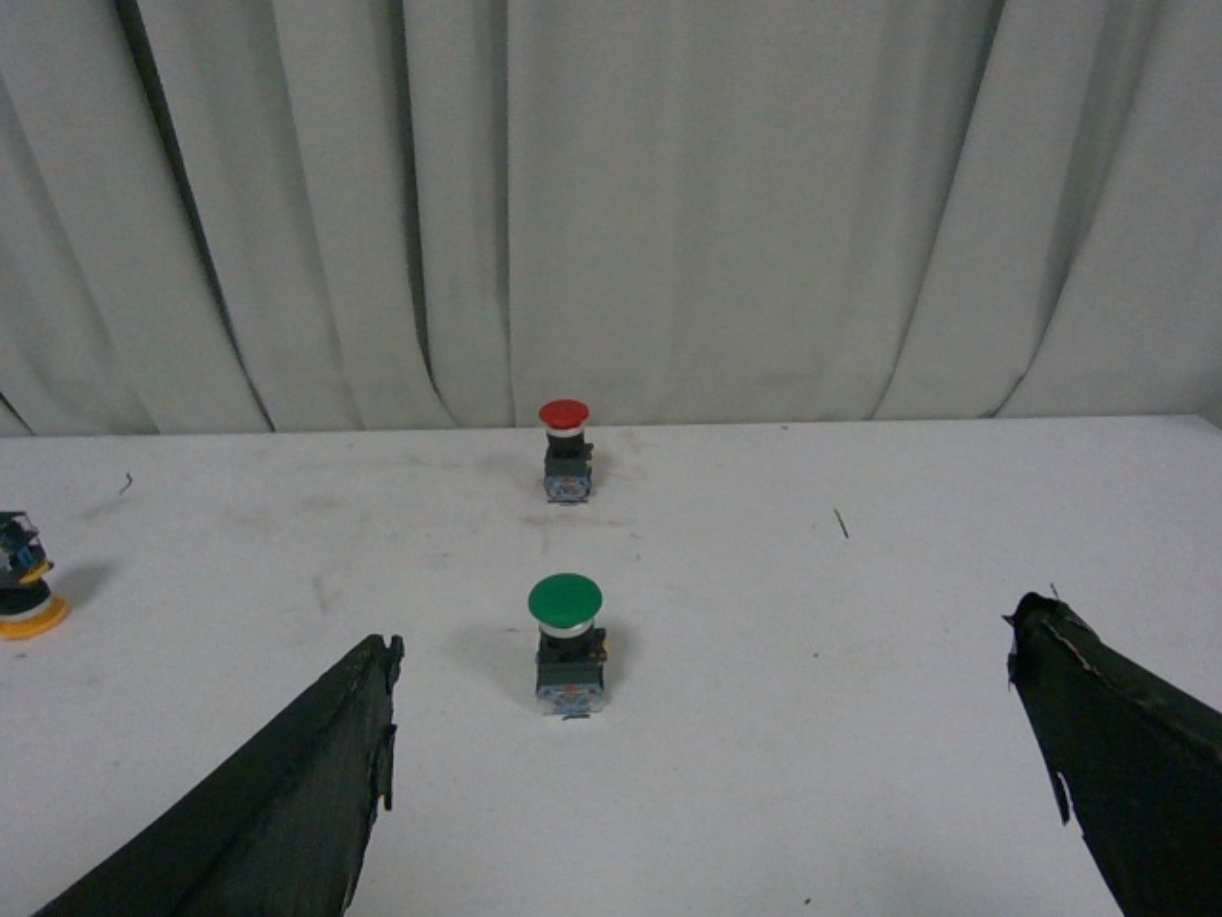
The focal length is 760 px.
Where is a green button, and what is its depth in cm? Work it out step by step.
Location: (566, 600)
Edge pixels: (529, 601), (600, 601)
Size in pixels = 600 - 529 = 71 px
Physical size ~ 3.7 cm
Distance from the camera = focal length * physical size / size in pixels = 760 * 3.7 / 71 = 39.6 cm
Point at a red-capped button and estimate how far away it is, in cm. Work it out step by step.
Location: (562, 415)
Edge pixels: (539, 414), (589, 414)
Size in pixels = 589 - 539 = 50 px
Physical size ~ 3.8 cm
Distance from the camera = focal length * physical size / size in pixels = 760 * 3.8 / 50 = 57.8 cm
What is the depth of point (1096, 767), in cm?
8.6
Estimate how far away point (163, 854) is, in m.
0.065
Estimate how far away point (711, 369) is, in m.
0.676
